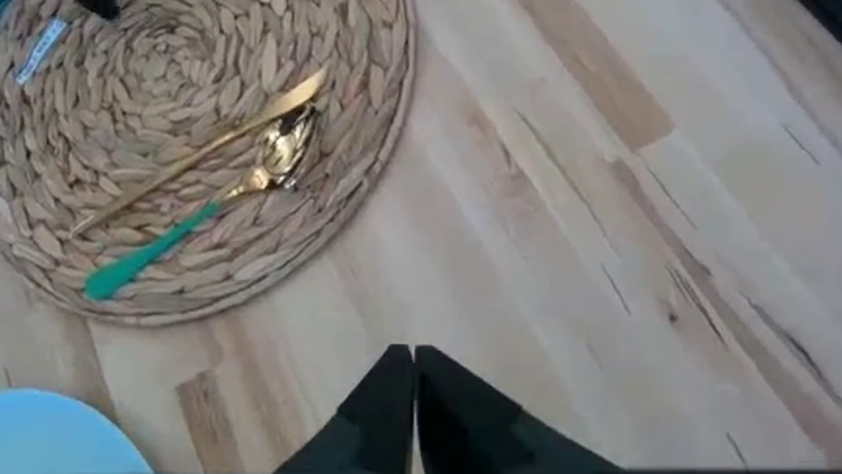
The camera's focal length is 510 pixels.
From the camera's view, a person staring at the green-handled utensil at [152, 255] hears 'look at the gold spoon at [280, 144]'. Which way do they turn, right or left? right
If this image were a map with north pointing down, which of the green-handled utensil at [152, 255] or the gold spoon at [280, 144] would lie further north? the green-handled utensil
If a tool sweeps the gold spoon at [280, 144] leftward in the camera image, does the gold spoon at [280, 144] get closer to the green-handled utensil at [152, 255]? yes
